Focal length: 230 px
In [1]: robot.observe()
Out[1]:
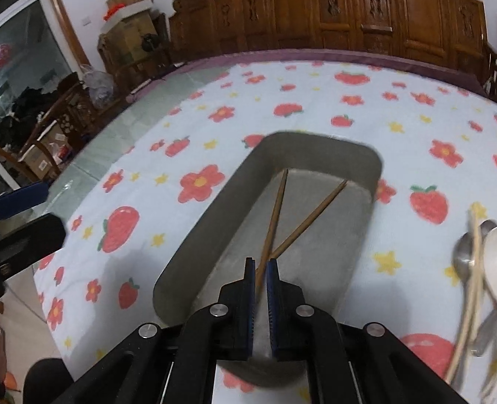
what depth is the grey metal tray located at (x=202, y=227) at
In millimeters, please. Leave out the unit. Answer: 183
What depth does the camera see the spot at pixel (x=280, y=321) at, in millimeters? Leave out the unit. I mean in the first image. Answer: 76
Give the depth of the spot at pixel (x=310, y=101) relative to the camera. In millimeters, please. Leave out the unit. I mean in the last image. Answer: 366
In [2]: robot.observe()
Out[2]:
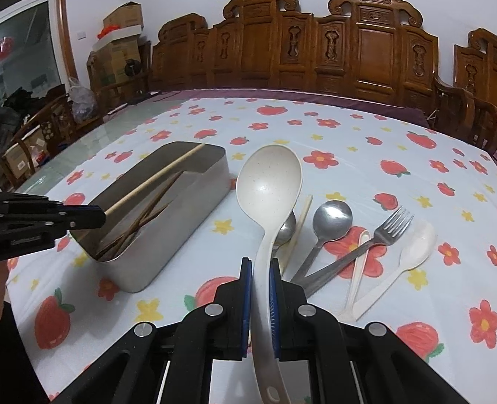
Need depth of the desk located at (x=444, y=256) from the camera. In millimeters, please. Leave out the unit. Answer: 181
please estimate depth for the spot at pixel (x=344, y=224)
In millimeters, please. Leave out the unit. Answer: 222
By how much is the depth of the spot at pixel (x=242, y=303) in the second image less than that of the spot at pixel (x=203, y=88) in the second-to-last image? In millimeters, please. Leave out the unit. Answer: 477
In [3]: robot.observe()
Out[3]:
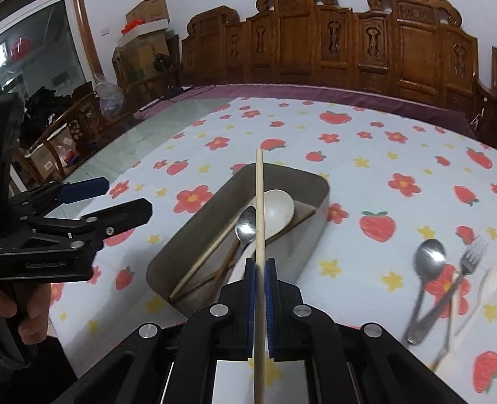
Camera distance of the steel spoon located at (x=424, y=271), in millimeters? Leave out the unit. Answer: 184
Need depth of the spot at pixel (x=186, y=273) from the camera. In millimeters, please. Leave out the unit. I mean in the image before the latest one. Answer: 216
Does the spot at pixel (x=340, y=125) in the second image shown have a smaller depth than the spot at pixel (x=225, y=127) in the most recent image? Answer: yep
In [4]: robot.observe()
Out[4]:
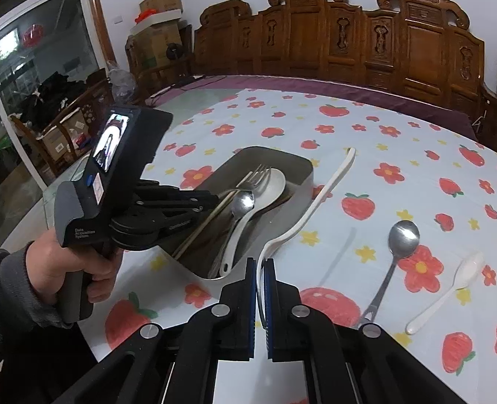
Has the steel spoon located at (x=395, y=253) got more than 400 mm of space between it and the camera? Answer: nope
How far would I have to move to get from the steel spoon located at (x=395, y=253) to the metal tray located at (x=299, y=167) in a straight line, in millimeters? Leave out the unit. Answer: 175
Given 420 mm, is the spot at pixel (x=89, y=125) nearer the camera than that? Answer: nope
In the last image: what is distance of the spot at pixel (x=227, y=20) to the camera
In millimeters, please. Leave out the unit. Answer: 1337
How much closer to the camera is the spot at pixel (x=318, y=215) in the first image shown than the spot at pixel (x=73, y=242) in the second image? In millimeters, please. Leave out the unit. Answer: 53
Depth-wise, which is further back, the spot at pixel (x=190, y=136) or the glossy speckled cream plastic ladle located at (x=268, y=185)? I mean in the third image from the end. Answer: spot at pixel (x=190, y=136)
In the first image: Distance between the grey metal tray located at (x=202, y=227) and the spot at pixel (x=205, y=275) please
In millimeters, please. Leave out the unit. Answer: 50
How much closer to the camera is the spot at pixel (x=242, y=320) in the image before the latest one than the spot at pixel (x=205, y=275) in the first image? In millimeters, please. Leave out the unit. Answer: 123
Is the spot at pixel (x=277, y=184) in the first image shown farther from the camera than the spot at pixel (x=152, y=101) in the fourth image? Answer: nope
